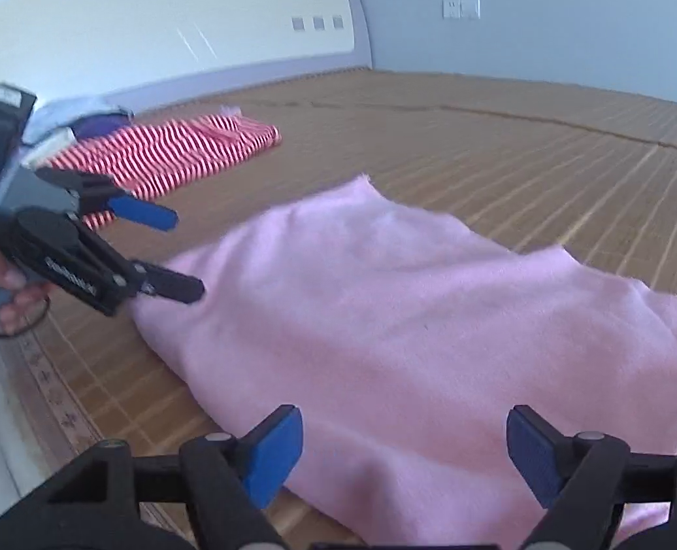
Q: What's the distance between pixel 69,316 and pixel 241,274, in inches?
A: 6.4
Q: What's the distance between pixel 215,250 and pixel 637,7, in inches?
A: 66.9
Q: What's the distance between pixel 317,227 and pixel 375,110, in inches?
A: 28.0
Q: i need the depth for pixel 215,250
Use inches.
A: 14.2
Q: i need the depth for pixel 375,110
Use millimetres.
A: 1013
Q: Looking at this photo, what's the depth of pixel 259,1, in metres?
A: 1.700
